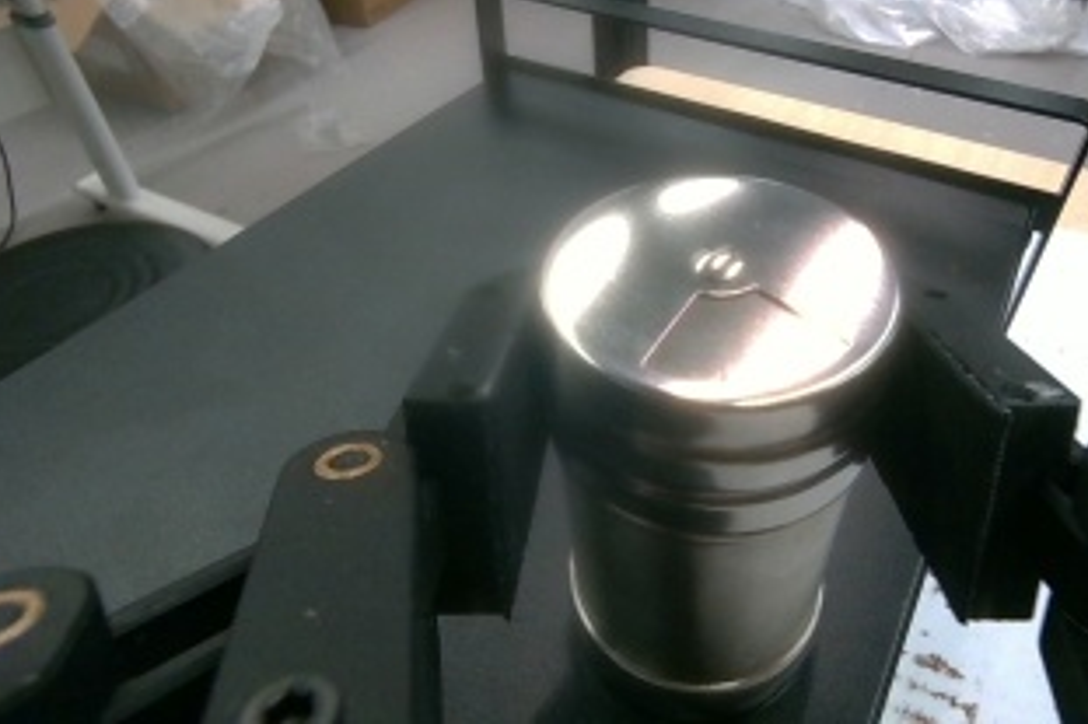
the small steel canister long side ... 65 millimeters
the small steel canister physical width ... 30 millimeters
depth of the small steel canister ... 72 millimeters
